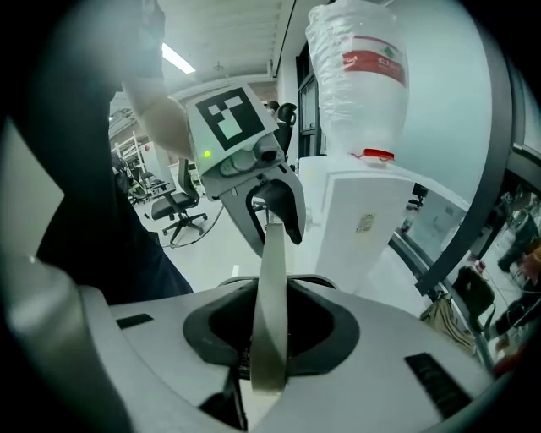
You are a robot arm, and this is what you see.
Seen from the camera, pixel [190, 224] lies at a depth of 144.2cm.
The camera depth at pixel [352, 286] is 51.3cm.
In the comparison between pixel [345, 244] and pixel [206, 226], the closer to the camera is pixel [345, 244].
In this image, pixel [349, 108] is behind pixel [226, 201] by roughly 7.9cm.
Seen from the camera, pixel [264, 223] lies at a depth of 154.2cm.
